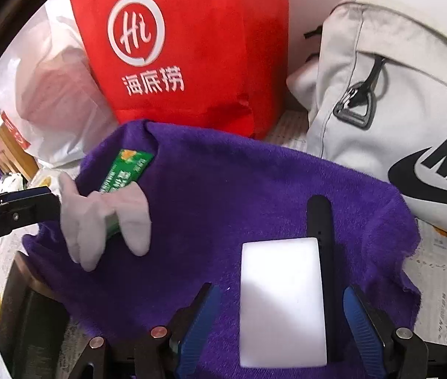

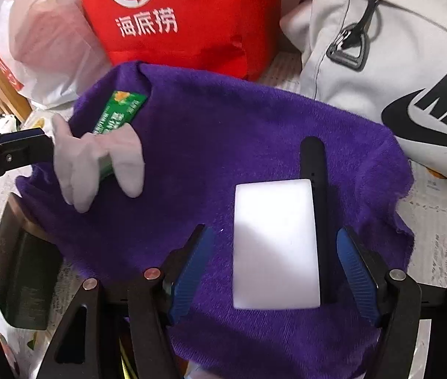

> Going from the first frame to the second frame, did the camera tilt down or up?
down
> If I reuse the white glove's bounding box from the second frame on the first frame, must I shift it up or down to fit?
down
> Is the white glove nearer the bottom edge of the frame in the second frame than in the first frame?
no
